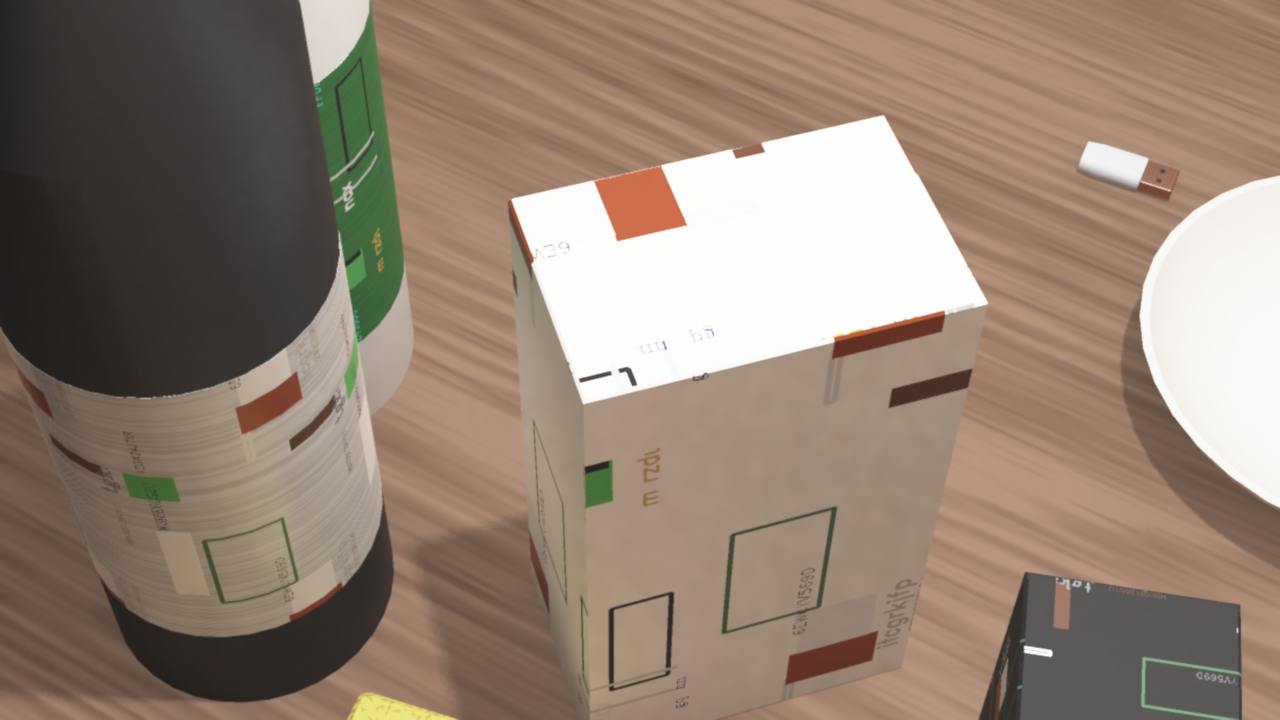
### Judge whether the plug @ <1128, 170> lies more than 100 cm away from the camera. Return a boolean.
false

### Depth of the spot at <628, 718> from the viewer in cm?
Somewhere near 57 cm.

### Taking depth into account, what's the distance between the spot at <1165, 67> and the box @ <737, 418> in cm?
Estimated: 37 cm.

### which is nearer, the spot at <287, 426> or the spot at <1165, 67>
The closer one is the spot at <287, 426>.

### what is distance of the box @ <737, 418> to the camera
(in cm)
I'd estimate 47 cm.

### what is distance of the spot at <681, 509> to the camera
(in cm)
Its depth is about 49 cm.

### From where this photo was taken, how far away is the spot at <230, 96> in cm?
That's 42 cm.

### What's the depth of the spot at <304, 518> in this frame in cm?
53 cm or so.

